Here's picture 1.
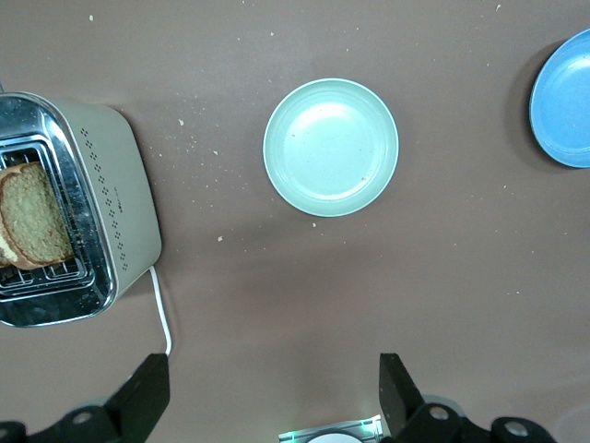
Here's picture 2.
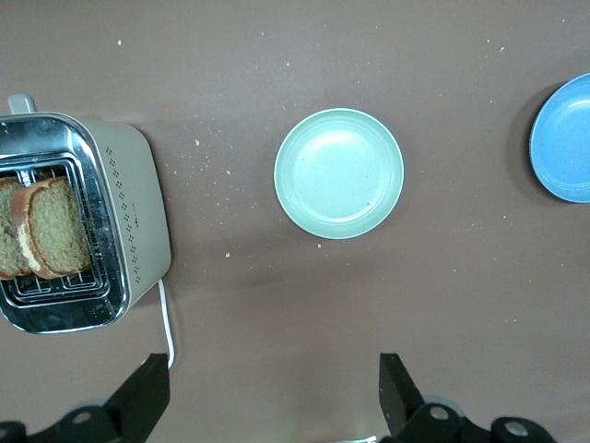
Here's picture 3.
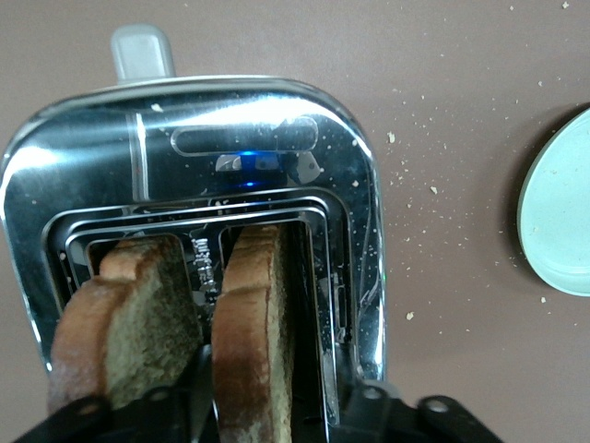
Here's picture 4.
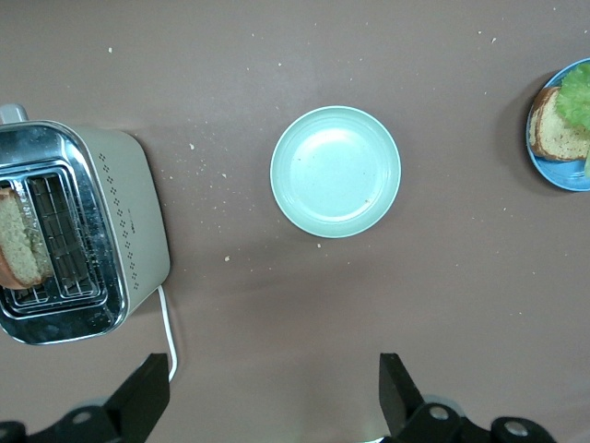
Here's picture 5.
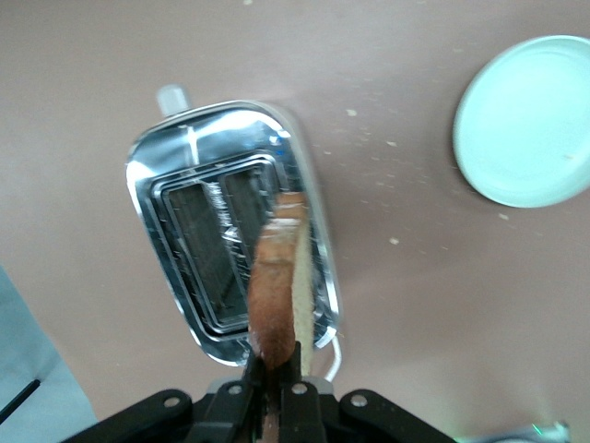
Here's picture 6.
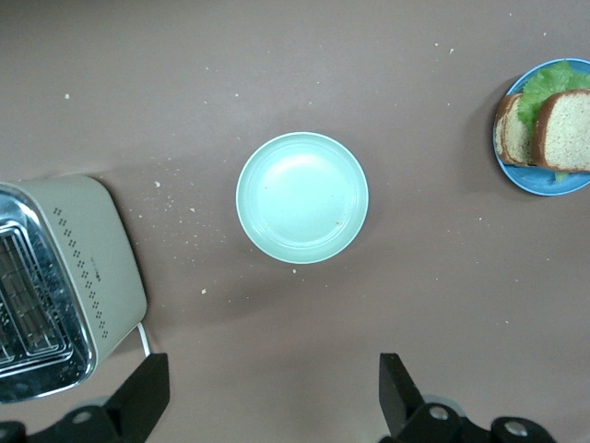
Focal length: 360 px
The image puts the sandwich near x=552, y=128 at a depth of 47 centimetres.
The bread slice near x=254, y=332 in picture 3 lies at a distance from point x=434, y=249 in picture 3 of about 29 centimetres.
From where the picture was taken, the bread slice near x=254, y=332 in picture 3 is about 12 centimetres away.
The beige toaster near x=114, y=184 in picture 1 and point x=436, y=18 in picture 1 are 50 centimetres apart.
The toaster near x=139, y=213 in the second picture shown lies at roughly 47 centimetres from the camera.
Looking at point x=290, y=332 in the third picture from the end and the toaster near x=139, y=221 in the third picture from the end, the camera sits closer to the toaster near x=139, y=221 in the third picture from the end.
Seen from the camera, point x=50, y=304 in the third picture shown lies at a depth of 14 centimetres.
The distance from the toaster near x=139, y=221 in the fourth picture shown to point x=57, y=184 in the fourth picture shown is 11 centimetres.
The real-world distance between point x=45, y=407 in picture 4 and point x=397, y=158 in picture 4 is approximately 74 centimetres.
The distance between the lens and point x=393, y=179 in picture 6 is 56 centimetres.
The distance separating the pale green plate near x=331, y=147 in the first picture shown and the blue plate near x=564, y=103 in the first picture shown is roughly 36 centimetres.
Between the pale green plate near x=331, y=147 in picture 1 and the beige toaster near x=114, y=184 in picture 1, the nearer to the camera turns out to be the beige toaster.
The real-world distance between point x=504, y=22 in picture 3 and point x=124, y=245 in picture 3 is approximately 35 centimetres.
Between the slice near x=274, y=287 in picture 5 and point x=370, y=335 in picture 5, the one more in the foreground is the slice near x=274, y=287 in picture 5.
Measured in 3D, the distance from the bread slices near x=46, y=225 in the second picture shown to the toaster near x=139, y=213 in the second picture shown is 11 centimetres.
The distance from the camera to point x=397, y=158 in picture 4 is 54 centimetres.
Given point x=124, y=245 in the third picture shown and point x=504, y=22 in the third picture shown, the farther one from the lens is point x=504, y=22 in the third picture shown.
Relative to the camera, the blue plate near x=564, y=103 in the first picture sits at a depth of 53 centimetres.
